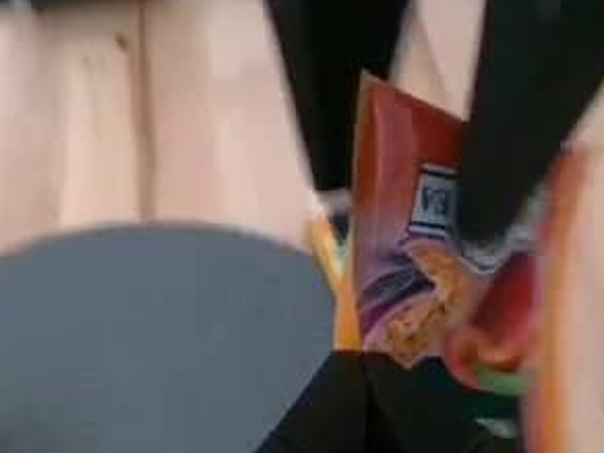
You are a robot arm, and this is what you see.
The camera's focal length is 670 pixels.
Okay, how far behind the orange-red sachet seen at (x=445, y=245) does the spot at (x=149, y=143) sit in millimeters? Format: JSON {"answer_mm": 282}
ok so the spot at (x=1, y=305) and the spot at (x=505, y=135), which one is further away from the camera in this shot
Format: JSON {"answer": "spot at (x=1, y=305)"}
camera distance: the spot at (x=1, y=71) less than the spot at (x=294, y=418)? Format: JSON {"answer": false}
